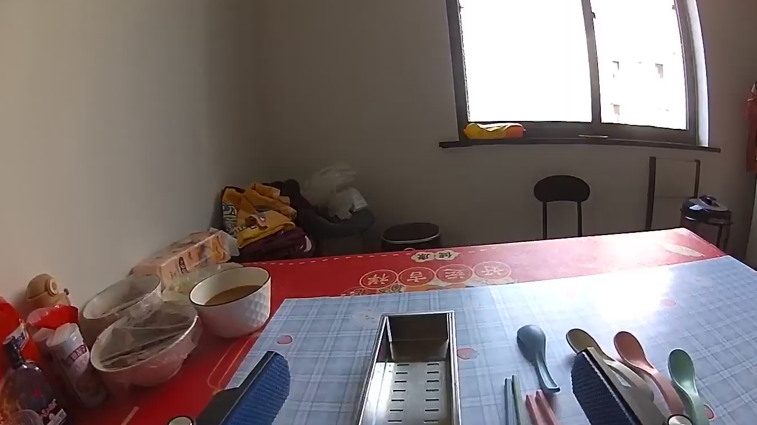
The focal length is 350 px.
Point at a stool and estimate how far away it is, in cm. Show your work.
Pixel: (403, 237)
Endpoints: (382, 238), (440, 234)
Size in the image = √((440 - 382)² + (238 - 234)²) = 58 px
Real size ≈ 22.9 cm
Depth = focal length · real size / size in the image = 350 · 22.9 / 58 = 138.2 cm
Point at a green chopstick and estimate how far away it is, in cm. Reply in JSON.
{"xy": [516, 395], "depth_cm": 34.9}
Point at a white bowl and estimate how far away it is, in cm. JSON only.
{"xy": [233, 319], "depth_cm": 46.2}
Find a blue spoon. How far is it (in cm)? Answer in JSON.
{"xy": [532, 339], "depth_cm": 42.5}
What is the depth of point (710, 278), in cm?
51.4
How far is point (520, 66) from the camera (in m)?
1.407
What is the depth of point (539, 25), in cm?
133.3
